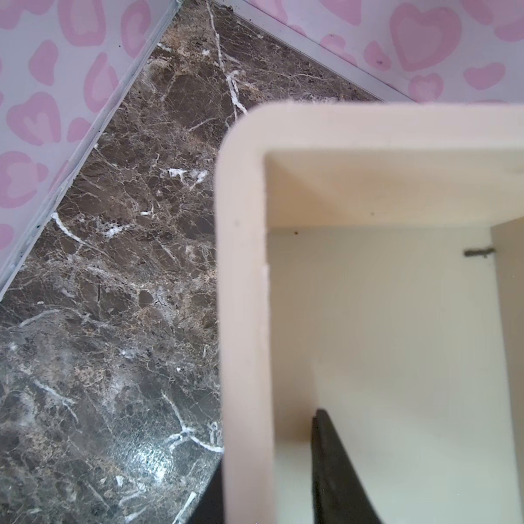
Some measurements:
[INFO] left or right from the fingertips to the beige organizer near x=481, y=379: right
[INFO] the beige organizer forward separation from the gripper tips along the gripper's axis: 3.0cm
